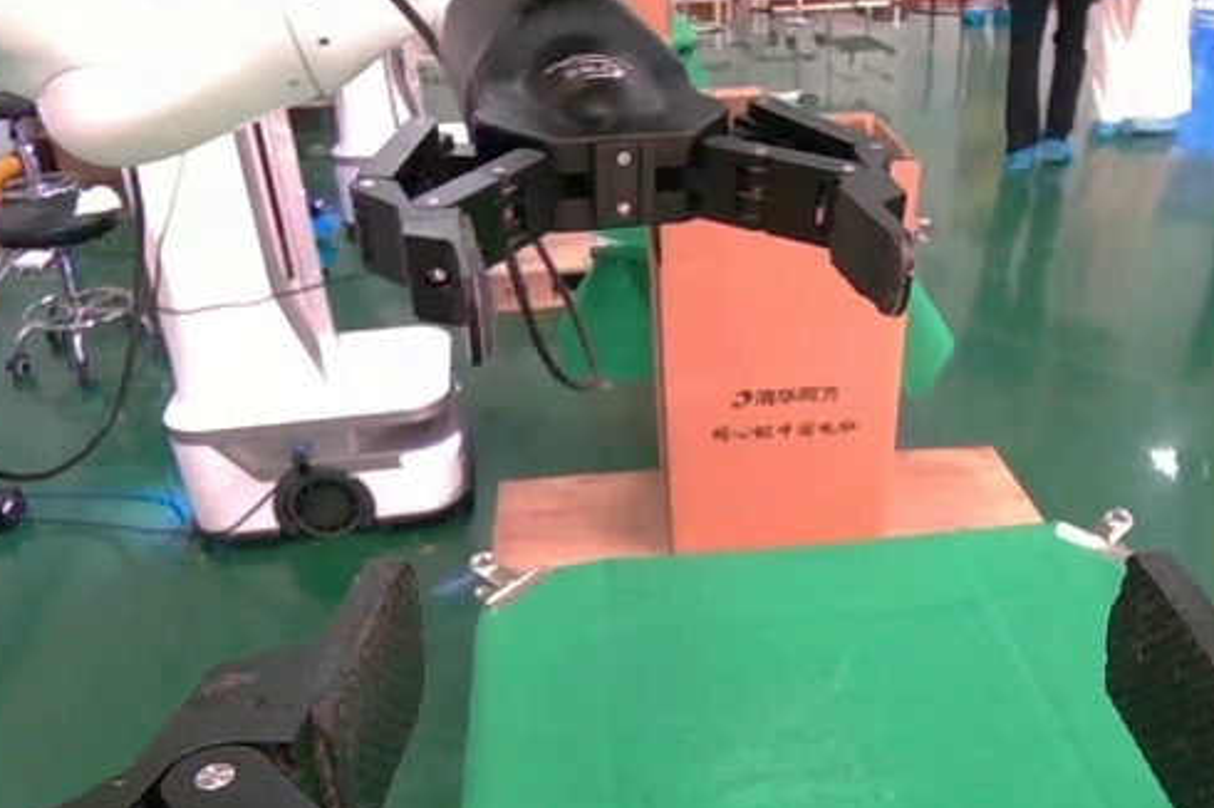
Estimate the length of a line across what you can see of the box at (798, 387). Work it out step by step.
Physical size ≈ 42.2 cm
Endpoints: (660, 387), (898, 387)
Size in pixels = 898 - 660 = 238 px
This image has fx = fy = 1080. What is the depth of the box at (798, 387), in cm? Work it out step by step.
Depth = focal length × physical size / size in pixels = 1080 × 42.2 / 238 = 191.5 cm
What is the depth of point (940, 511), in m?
2.19
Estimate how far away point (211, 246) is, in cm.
203.4
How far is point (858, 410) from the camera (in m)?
1.93
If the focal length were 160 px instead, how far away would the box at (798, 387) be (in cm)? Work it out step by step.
Depth = focal length × physical size / size in pixels = 160 × 42.2 / 238 = 28.4 cm
